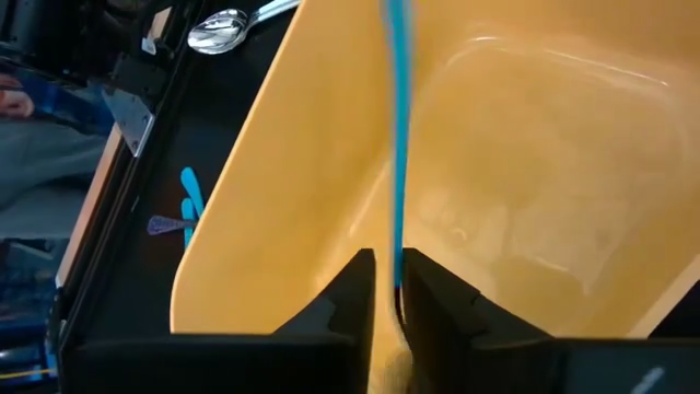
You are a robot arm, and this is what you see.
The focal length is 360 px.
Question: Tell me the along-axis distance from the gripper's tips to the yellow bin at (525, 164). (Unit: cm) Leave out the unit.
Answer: 4.4

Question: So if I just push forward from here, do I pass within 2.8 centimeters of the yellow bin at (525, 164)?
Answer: No.

